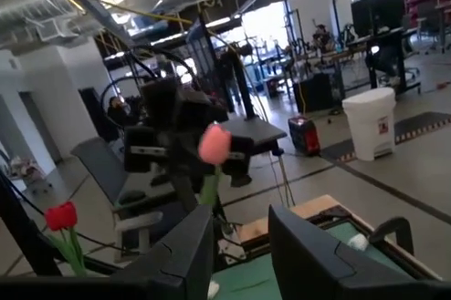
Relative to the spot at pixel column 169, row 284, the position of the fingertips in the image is higher.
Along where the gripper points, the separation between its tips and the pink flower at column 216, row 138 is 0.23 m.
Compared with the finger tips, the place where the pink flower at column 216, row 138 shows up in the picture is higher.
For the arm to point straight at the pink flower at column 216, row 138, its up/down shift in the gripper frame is 0.03 m down.
